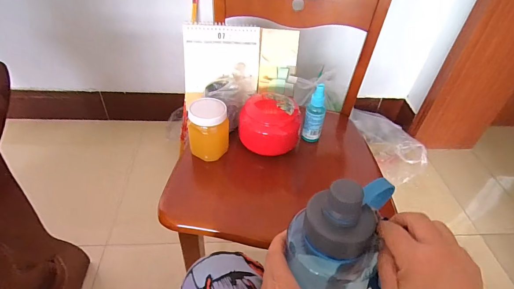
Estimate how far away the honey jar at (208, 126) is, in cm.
58.4
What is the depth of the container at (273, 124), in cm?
63.4
